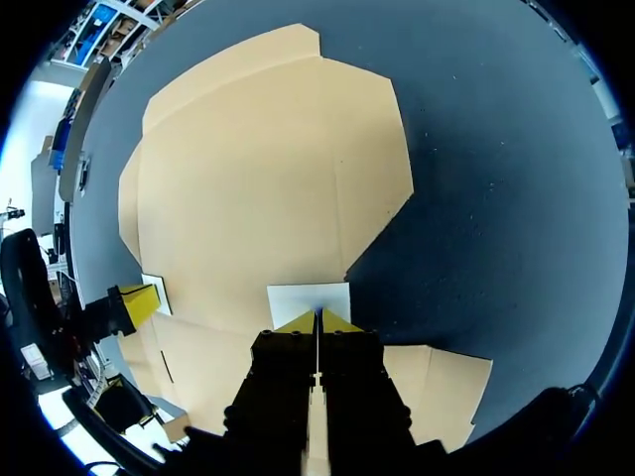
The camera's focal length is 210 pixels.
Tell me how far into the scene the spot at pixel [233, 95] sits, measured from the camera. 110 millimeters
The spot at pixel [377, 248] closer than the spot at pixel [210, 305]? yes
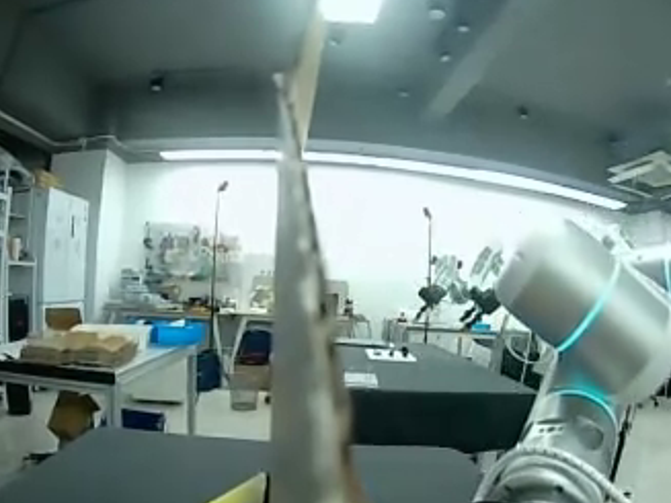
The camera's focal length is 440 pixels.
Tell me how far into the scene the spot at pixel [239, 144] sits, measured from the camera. 4643 millimeters
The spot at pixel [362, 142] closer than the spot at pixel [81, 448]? no
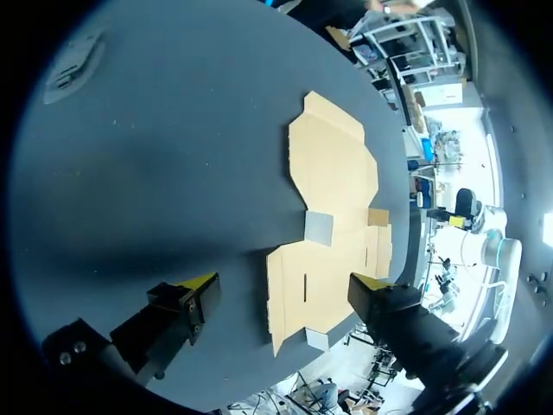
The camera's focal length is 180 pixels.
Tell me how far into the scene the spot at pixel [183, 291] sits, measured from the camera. 71 millimeters
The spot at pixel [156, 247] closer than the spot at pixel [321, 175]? yes
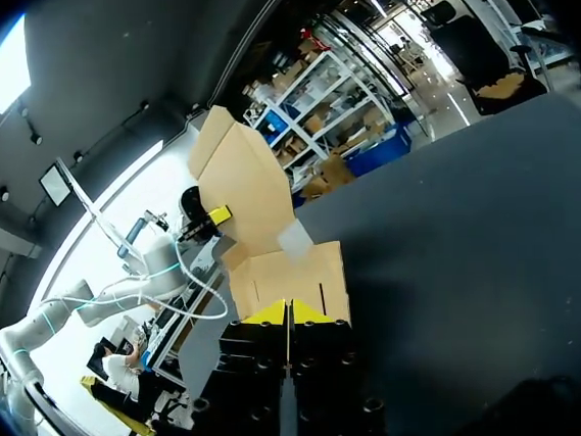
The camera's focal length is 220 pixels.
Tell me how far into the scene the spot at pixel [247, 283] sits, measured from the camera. 402 millimeters
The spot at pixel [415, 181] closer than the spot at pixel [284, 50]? yes
